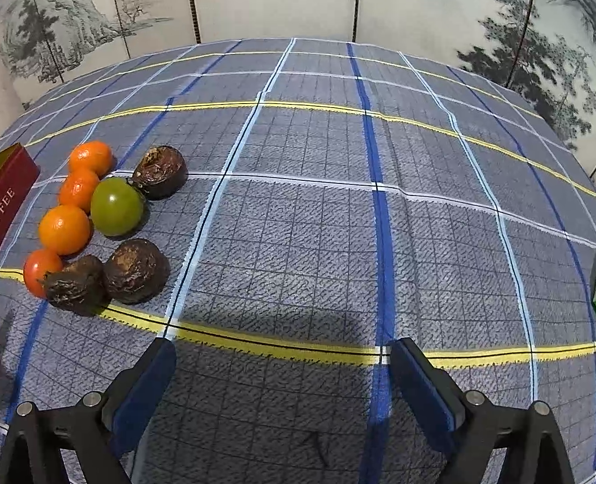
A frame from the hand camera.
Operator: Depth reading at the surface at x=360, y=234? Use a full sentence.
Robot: Relative to the camera, the surface at x=360, y=234 sits at a depth of 153 millimetres.
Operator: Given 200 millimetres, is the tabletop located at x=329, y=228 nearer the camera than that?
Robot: yes
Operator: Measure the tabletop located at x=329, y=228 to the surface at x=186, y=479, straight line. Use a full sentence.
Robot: A straight line from the tabletop located at x=329, y=228 to the surface at x=186, y=479 would be 149 millimetres long.
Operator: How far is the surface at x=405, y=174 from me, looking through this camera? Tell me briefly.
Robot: The depth of the surface at x=405, y=174 is 188 millimetres.
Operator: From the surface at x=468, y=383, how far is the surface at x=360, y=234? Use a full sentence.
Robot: A straight line from the surface at x=468, y=383 to the surface at x=360, y=234 would be 101 millimetres long.
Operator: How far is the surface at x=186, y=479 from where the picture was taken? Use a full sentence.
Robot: The camera sees the surface at x=186, y=479 at a depth of 78 millimetres.
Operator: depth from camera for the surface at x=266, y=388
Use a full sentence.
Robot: From the look of it, the surface at x=266, y=388 is 106 millimetres from the camera.
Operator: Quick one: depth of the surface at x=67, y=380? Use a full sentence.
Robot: Seen from the camera, the surface at x=67, y=380 lies at a depth of 96 millimetres.
